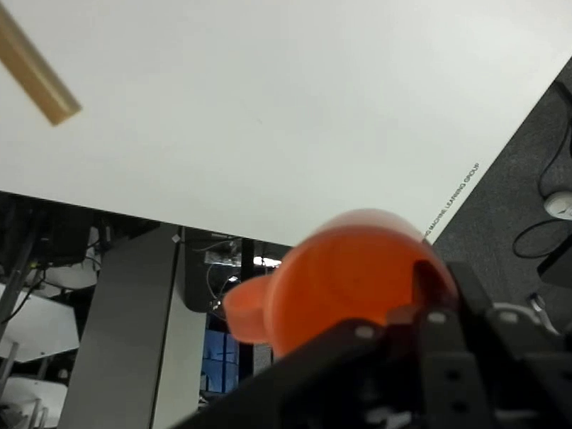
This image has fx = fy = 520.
farther object (the cup near x=349, y=283 | pixel x=415, y=78): Pixel x=415, y=78.
sensor-to-pixel x=551, y=137 distance: 1.449 metres.
estimated depth of pixel x=166, y=23: 0.462 metres.
viewer distance to pixel x=497, y=225: 1.682 metres.
pixel x=546, y=253 distance from viewpoint: 1.794 metres.
3D distance between the cup near x=349, y=283 and pixel x=282, y=113: 0.384 metres.
